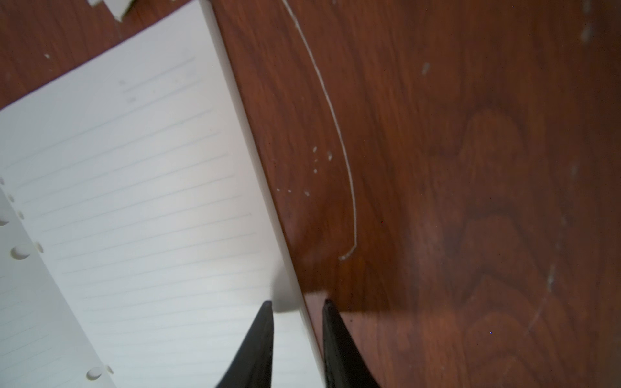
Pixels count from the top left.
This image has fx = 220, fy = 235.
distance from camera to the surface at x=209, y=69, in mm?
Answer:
80
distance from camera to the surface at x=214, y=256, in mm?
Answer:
103
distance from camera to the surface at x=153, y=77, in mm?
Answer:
84
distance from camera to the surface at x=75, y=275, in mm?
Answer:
125
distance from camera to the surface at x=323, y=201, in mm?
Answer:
85
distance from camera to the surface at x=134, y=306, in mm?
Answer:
122
